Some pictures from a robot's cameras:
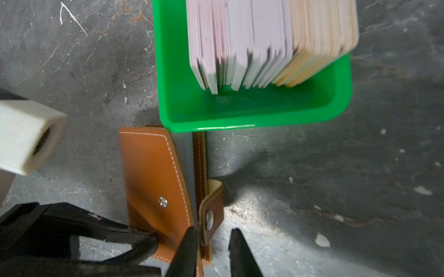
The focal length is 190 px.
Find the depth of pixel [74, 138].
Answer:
21.7 cm
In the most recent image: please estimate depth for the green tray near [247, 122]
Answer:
9.3 cm
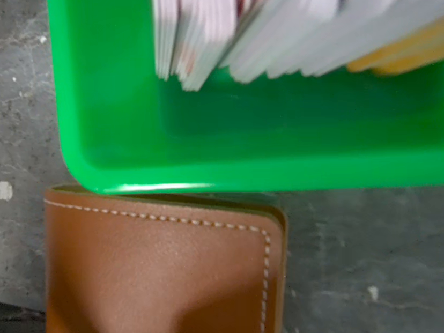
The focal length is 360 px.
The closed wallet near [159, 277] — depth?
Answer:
10.0 cm
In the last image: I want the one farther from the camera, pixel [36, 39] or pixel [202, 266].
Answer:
pixel [36, 39]
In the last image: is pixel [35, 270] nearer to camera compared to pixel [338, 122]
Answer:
no
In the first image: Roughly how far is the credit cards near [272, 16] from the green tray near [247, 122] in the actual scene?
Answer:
4.3 cm
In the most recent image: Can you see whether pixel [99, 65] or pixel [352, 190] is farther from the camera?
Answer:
pixel [352, 190]
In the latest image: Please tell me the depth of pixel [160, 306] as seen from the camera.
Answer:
10.1 cm
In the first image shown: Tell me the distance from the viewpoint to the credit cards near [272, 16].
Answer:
7.3 cm
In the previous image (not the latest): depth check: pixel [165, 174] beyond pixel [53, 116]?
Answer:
yes
